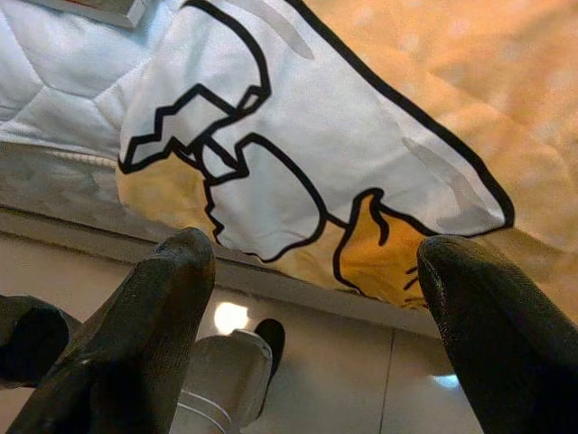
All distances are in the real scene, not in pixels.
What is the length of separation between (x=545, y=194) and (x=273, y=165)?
16.0 centimetres

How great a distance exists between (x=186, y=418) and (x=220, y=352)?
0.08m

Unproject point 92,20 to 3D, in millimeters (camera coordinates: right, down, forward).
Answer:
(-126, -126, 236)

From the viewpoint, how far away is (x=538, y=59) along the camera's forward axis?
18.3 cm

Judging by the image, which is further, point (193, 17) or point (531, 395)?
point (193, 17)

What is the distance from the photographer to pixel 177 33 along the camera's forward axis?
22.0cm

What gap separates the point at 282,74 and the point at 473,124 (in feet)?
0.37

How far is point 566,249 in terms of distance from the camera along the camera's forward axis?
0.740 feet

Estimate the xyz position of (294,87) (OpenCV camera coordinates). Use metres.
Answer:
(0.004, -0.075, 0.216)

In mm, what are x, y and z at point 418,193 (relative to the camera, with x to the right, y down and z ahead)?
(81, -13, 227)

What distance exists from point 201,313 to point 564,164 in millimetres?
203

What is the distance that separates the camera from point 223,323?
2.389 ft

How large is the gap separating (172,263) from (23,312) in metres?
0.45

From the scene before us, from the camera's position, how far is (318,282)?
1.032 ft

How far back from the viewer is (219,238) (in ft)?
0.97

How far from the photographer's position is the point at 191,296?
8.4 cm

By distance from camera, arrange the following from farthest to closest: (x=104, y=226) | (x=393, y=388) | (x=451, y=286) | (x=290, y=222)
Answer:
(x=393, y=388)
(x=104, y=226)
(x=290, y=222)
(x=451, y=286)

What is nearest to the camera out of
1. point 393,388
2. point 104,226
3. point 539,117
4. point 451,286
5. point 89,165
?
point 451,286

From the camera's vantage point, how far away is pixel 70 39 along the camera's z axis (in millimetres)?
240

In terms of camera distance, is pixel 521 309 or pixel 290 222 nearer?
pixel 521 309

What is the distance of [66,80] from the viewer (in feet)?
0.82

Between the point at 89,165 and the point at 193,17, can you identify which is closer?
the point at 193,17

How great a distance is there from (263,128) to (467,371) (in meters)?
0.18
